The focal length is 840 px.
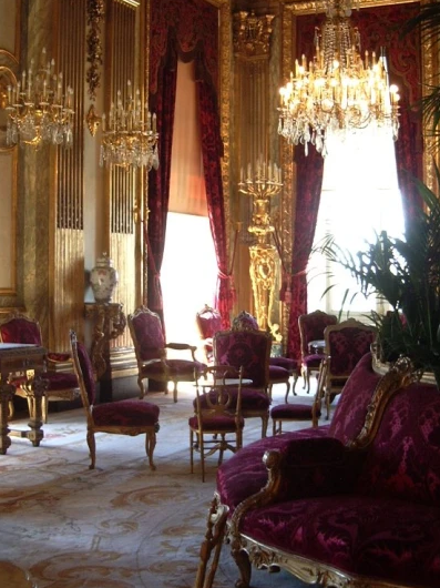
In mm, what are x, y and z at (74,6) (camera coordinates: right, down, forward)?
(-1380, -2733, 7969)

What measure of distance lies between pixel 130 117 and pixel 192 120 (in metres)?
2.41

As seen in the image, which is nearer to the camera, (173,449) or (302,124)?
(173,449)

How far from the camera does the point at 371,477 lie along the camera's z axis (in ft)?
11.5

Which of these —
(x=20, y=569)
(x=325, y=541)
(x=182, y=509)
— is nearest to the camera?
(x=20, y=569)

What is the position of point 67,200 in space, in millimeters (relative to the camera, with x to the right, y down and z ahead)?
(-1418, -869, 7844)

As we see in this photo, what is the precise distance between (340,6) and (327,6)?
149 mm

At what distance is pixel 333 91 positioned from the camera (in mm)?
7629

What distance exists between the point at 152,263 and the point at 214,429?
13.6 ft

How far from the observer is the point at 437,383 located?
11.3ft

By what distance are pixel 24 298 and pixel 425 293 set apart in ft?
15.4

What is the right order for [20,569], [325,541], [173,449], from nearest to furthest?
1. [20,569]
2. [325,541]
3. [173,449]

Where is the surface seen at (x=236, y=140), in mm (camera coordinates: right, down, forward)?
(216, -1996, 10908)

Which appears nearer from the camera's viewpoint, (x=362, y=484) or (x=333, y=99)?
(x=362, y=484)

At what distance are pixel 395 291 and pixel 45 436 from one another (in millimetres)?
3727

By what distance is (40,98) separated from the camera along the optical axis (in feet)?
21.9

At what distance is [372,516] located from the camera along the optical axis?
3.02m

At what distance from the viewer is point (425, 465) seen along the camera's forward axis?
3.33m

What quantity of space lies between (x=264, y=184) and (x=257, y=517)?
7195 mm

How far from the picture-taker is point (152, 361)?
8192mm

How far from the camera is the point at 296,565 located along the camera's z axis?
312 cm

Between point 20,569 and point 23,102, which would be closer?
point 20,569

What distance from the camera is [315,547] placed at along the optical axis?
3.05m
